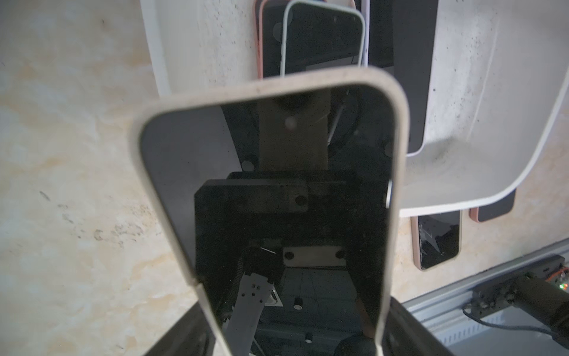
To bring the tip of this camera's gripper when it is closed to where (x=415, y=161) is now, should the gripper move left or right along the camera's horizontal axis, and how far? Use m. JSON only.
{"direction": "right", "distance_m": 0.167}

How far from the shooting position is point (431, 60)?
19.6 cm

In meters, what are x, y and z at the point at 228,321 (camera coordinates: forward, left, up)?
(0.082, 0.026, -0.052)

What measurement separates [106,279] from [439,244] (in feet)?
1.47

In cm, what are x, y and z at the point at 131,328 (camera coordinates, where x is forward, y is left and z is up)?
(24.9, 20.0, -16.7)

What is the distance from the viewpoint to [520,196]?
0.32m

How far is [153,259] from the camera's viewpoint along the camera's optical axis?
233mm

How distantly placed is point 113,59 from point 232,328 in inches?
9.16

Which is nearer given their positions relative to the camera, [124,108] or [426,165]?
[124,108]

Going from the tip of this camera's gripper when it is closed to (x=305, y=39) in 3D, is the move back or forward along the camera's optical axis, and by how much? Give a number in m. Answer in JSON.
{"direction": "forward", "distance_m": 0.067}

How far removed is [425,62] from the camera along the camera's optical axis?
0.640ft

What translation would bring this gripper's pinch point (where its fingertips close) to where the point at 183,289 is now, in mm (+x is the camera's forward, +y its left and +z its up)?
(155, 134, -71)

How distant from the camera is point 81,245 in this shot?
21.4 cm

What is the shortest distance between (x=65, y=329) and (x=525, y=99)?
56.0cm

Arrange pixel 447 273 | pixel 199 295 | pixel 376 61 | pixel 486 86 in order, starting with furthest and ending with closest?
1. pixel 447 273
2. pixel 486 86
3. pixel 376 61
4. pixel 199 295

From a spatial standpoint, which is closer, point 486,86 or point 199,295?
point 199,295

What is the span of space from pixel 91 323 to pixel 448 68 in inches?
20.27

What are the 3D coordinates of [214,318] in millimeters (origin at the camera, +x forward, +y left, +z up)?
(76, 29, -47)

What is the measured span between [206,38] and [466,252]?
0.46m

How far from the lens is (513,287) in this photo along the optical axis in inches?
13.94

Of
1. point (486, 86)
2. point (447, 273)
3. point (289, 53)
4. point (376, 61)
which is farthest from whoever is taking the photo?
point (447, 273)

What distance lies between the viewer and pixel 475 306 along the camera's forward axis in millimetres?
354

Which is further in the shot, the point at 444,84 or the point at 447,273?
the point at 447,273

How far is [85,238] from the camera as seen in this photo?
213 mm

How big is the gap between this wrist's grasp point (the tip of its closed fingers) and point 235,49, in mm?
207

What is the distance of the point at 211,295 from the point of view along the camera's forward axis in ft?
0.24

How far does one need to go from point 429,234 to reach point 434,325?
7.26 inches
